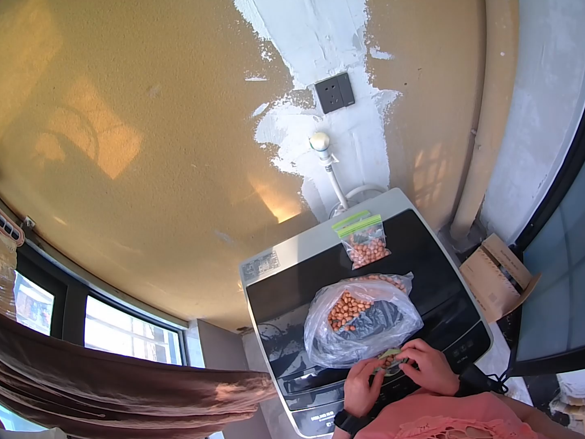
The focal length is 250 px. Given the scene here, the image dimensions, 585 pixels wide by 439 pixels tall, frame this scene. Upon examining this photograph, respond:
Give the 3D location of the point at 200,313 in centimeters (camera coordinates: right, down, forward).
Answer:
(-49.4, 49.8, 119.1)

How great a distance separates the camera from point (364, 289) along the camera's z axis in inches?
19.42

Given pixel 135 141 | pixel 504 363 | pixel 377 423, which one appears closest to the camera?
pixel 377 423

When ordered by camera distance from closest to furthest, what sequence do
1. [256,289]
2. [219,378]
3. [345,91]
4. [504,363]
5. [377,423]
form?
[377,423] → [219,378] → [345,91] → [256,289] → [504,363]

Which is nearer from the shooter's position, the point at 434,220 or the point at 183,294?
the point at 183,294

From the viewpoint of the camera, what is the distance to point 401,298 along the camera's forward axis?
471 millimetres

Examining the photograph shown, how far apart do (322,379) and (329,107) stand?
738mm

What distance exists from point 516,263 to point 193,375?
1325mm

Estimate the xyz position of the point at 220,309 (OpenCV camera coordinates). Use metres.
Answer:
(-0.382, 0.469, 1.215)

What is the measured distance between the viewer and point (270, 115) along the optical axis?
0.551m

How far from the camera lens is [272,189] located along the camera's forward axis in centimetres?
72.7

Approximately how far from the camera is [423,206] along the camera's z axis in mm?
1078

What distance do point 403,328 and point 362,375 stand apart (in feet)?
0.481

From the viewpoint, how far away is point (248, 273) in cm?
69.9

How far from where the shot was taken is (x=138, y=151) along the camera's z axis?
1.636ft

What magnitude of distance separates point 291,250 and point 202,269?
42.7cm

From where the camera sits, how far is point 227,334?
57.09 inches

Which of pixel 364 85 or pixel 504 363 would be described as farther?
pixel 504 363

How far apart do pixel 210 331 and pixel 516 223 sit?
67.85 inches

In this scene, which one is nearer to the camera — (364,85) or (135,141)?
(135,141)

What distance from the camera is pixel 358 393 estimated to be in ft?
1.223

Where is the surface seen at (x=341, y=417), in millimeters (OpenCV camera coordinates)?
(82, 370, 348)

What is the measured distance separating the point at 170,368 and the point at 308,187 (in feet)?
2.010
